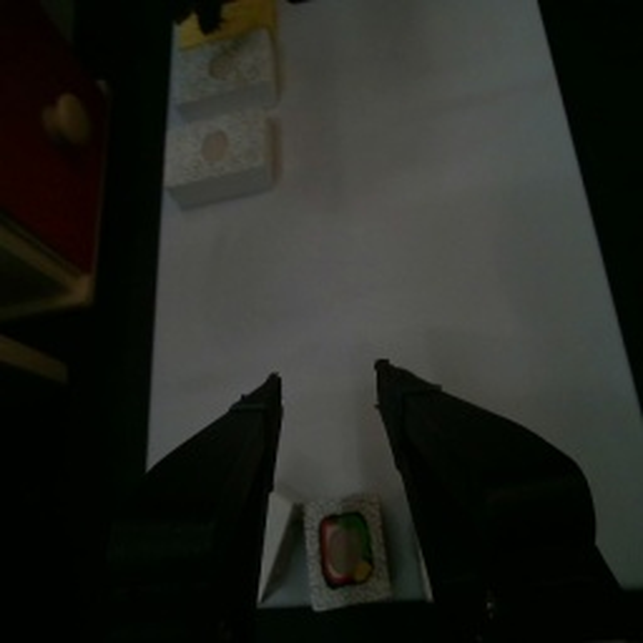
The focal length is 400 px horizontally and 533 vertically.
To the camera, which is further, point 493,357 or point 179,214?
point 179,214

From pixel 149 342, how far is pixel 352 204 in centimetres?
16.1

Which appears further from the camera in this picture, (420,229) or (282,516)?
(420,229)

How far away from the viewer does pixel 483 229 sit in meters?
0.249

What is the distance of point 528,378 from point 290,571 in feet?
0.513

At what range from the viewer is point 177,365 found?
269 mm

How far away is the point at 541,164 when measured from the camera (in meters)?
0.252

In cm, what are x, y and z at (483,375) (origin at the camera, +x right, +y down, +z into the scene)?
(9.3, 2.2, 22.7)

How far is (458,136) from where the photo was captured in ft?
0.885

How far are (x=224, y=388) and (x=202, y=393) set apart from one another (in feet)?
0.052

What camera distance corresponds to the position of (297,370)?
25.1cm

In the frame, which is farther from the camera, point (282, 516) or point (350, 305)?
point (350, 305)

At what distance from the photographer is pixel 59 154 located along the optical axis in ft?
0.790

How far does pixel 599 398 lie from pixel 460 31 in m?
0.216

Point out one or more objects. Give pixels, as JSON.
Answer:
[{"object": "small picture card", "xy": [350, 546]}]

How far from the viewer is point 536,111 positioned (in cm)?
26.2

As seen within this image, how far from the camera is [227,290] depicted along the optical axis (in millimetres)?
276

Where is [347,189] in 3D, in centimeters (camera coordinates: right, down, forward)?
(1.8, -7.1, 27.7)
